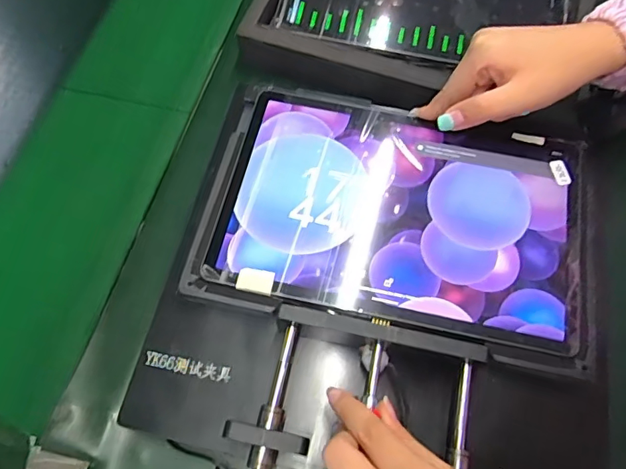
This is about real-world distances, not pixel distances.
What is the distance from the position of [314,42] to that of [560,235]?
0.26 meters

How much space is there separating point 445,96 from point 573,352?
0.20 meters

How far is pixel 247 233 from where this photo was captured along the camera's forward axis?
35.7 centimetres

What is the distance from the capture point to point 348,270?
0.35m

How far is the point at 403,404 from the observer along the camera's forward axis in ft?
1.05

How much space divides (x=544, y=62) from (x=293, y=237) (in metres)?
0.21

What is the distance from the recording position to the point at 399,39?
1.483 feet

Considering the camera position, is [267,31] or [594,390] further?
[267,31]

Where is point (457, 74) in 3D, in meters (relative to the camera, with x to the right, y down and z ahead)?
(0.103, -0.113, 0.357)

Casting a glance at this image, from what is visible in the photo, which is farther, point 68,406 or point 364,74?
point 364,74

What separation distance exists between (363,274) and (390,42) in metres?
0.23

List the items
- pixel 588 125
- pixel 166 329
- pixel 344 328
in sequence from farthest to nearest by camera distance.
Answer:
pixel 588 125 > pixel 166 329 > pixel 344 328

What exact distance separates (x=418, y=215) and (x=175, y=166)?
202 mm

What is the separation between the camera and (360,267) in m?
0.35

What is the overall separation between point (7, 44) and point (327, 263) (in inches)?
15.99

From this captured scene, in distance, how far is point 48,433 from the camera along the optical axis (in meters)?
0.32

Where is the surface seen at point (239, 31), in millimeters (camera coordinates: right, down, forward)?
(-63, -176, 437)

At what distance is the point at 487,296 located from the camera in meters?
0.34

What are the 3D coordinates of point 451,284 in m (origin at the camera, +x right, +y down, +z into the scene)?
(0.094, 0.034, 0.343)

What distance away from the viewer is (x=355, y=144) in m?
0.39

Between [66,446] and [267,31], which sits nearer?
[66,446]

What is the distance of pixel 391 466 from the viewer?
0.767 feet

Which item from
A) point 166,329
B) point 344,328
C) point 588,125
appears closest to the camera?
point 344,328
